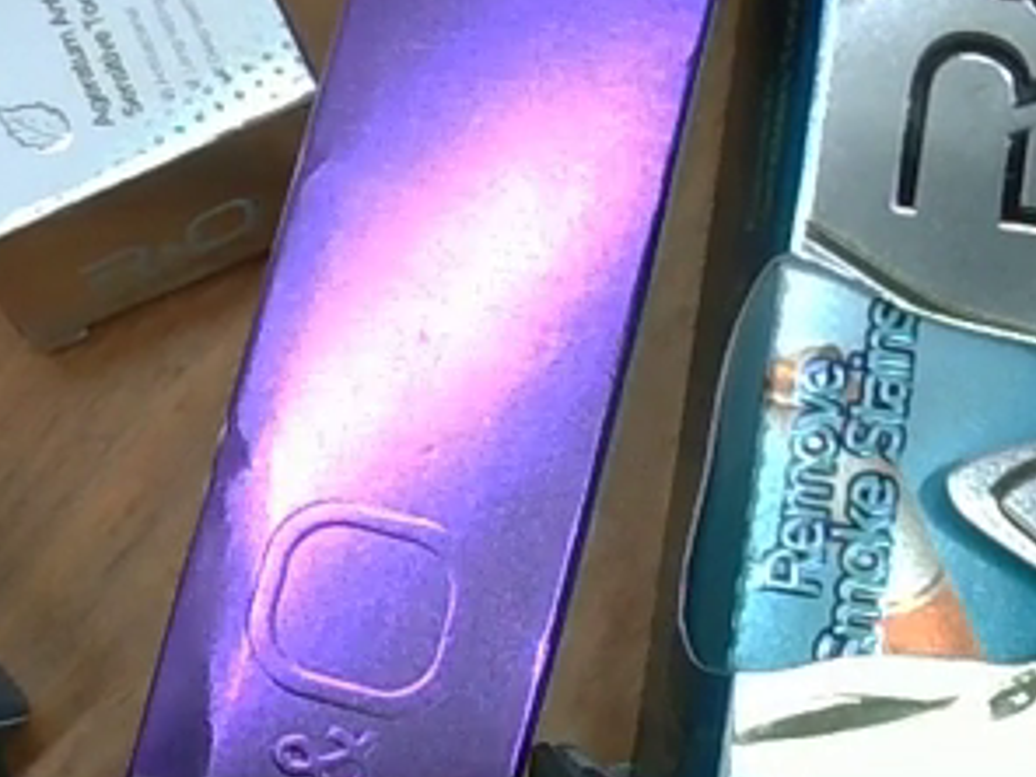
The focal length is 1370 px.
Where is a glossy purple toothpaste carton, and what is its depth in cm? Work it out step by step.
Position in the image: (453, 334)
Edges: (255, 333), (606, 428)
Size in pixels = √((606 - 255)² + (428 - 333)²) = 364 px
True size ≈ 3.8 cm
Depth = focal length × true size / size in pixels = 1370 × 3.8 / 364 = 14.3 cm
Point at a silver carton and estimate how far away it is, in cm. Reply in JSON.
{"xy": [981, 229], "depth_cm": 15.4}
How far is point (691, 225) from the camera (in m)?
0.196
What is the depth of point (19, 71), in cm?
16.3
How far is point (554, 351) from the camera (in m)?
0.144
